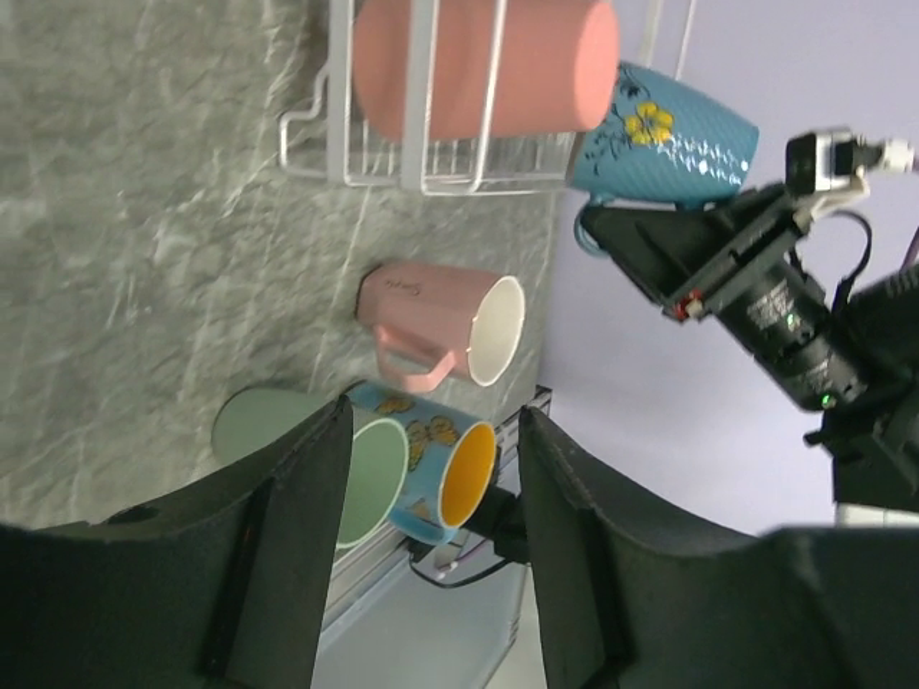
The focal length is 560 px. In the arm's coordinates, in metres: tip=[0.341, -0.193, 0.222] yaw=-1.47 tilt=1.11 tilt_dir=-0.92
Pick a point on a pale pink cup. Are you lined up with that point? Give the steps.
Pale pink cup: at (448, 319)
Where the gripper would land if it went straight down: (38, 293)
Offset right in the image ≈ 0.197 m
Offset up in the image ≈ -0.055 m
Image right, in the arm's axes = (cos(yaw), sin(yaw)) = (cos(-1.47), sin(-1.47)) = (0.101, -0.995)
Image up, in the arm's axes = (-sin(yaw), cos(yaw)) = (0.995, 0.101)
Move = offset right · image right + offset up · image up = 0.197 · (0.101, -0.995) + (-0.055) · (0.995, 0.101) = (-0.035, -0.202) m
Goal = tip + move = (0.341, -0.193) + (-0.035, -0.202) = (0.306, -0.395) m
Length of the move = √((-0.035)² + (-0.202)²) = 0.205 m
Lined up (within 0.02 m)? 0.205 ≥ 0.02, so no
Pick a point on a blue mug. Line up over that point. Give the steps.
Blue mug: at (668, 144)
Where the gripper would land if it went straight down: (38, 293)
Offset right in the image ≈ 0.255 m
Offset up in the image ≈ 0.059 m
Image right, in the arm's axes = (cos(yaw), sin(yaw)) = (cos(-1.47), sin(-1.47)) = (0.101, -0.995)
Image up, in the arm's axes = (-sin(yaw), cos(yaw)) = (0.995, 0.101)
Move = offset right · image right + offset up · image up = 0.255 · (0.101, -0.995) + 0.059 · (0.995, 0.101) = (0.084, -0.248) m
Goal = tip + move = (0.341, -0.193) + (0.084, -0.248) = (0.425, -0.441) m
Length of the move = √(0.084² + (-0.248)²) = 0.262 m
Lined up already (within 0.02 m)? 0.262 ≥ 0.02, so no
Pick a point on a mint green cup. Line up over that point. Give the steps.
Mint green cup: at (256, 415)
Where the gripper would land if it went straight down: (38, 293)
Offset right in the image ≈ 0.083 m
Offset up in the image ≈ -0.094 m
Image right, in the arm's axes = (cos(yaw), sin(yaw)) = (cos(-1.47), sin(-1.47)) = (0.101, -0.995)
Image up, in the arm's axes = (-sin(yaw), cos(yaw)) = (0.995, 0.101)
Move = offset right · image right + offset up · image up = 0.083 · (0.101, -0.995) + (-0.094) · (0.995, 0.101) = (-0.085, -0.092) m
Goal = tip + move = (0.341, -0.193) + (-0.085, -0.092) = (0.256, -0.285) m
Length of the move = √((-0.085)² + (-0.092)²) = 0.125 m
Lined up already (within 0.02 m)? 0.125 ≥ 0.02, so no
